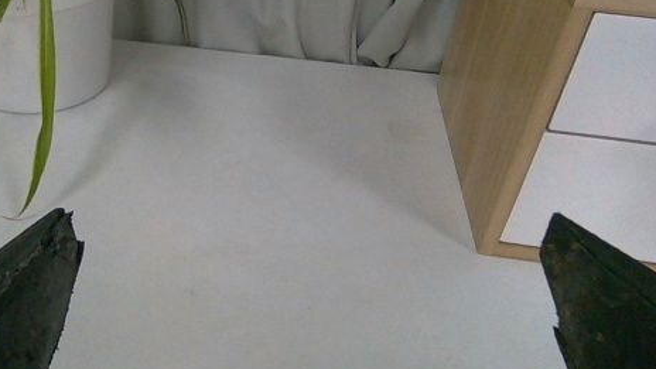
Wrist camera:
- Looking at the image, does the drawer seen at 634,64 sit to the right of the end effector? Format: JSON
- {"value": true}
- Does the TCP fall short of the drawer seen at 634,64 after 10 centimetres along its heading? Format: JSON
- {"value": true}
